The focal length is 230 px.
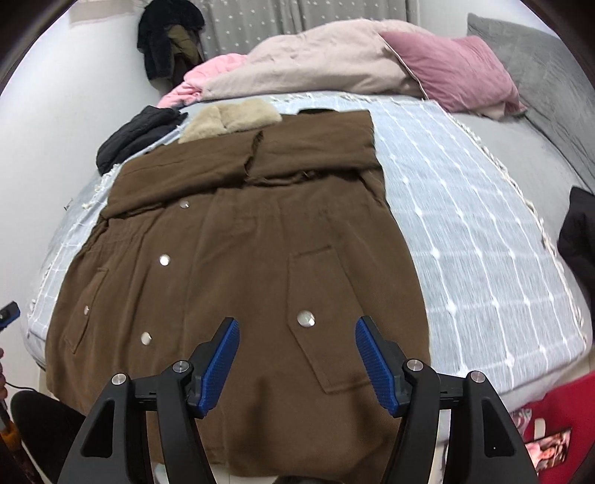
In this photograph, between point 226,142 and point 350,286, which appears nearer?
point 350,286

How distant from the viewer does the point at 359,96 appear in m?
0.579

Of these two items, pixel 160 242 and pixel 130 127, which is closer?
pixel 160 242

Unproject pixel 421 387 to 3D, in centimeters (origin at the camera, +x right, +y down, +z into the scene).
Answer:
(4.2, 4.3, 6.1)

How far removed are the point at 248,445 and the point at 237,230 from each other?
0.758ft

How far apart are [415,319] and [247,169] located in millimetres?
315

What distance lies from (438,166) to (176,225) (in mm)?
457

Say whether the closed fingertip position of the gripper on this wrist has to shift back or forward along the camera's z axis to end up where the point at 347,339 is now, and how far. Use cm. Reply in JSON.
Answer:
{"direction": "forward", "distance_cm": 5.3}

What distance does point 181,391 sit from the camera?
0.060 m

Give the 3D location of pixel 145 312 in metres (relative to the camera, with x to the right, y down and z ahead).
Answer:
(-0.180, 0.061, 0.224)

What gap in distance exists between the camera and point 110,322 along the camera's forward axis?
0.214m

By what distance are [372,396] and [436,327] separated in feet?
0.318

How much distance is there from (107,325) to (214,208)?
8.70 inches

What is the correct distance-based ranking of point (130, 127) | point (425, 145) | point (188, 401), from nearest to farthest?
1. point (188, 401)
2. point (425, 145)
3. point (130, 127)

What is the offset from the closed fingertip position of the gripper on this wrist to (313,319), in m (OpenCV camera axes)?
(0.012, 0.015, 0.068)

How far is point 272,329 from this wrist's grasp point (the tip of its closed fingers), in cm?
7.6

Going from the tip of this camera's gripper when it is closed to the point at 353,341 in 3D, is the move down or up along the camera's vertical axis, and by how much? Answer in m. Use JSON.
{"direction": "down", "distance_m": 0.030}

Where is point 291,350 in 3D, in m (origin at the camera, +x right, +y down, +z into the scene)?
(-0.006, 0.075, 0.184)

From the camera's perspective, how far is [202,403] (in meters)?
0.061

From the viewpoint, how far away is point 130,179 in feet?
1.295

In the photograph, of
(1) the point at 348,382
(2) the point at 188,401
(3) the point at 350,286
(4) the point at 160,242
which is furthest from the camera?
(4) the point at 160,242

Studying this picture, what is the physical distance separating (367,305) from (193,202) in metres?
0.290

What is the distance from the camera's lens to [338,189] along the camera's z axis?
0.294 meters

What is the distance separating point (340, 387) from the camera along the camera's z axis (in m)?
0.160

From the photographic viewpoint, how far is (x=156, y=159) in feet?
1.379

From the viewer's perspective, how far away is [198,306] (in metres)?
0.219

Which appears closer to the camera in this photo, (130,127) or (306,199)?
(306,199)
